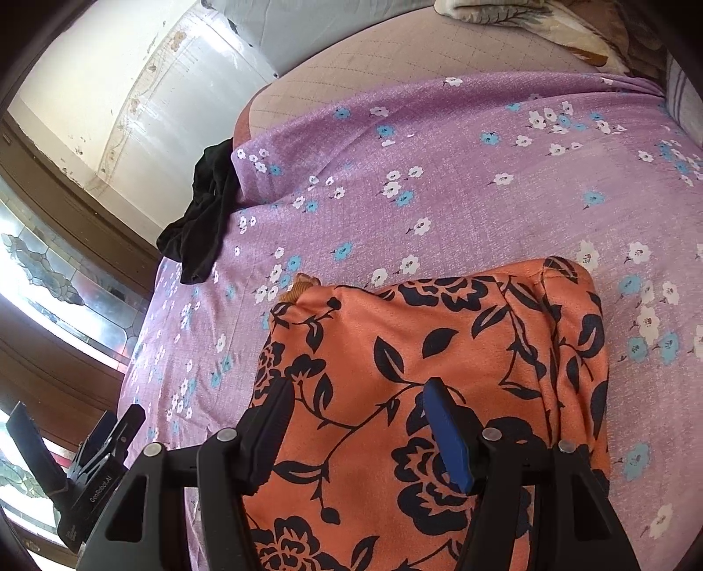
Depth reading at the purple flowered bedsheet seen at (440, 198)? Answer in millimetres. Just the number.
250
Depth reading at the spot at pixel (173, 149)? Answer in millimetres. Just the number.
804
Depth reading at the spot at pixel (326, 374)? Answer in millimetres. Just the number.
173
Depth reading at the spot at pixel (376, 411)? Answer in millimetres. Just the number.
145
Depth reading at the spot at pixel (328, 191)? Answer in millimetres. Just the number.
352
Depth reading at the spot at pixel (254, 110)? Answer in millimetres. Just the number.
391
